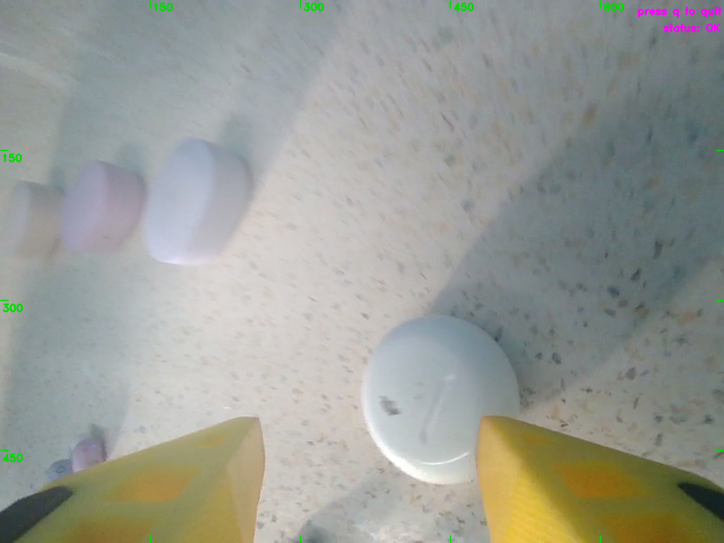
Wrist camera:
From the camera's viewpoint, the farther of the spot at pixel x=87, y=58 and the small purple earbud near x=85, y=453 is the spot at pixel x=87, y=58.
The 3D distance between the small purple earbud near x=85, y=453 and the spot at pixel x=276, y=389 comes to 154 mm.
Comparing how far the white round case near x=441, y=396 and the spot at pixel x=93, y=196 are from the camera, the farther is the spot at pixel x=93, y=196.
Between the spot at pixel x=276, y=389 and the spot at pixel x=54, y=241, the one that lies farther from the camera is the spot at pixel x=54, y=241.
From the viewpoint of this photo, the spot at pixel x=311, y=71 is 189 mm away.
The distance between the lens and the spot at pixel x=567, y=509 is 57 mm.
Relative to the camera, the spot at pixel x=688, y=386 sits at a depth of 111 mm.
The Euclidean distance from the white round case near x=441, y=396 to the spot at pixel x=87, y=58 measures 339 mm.
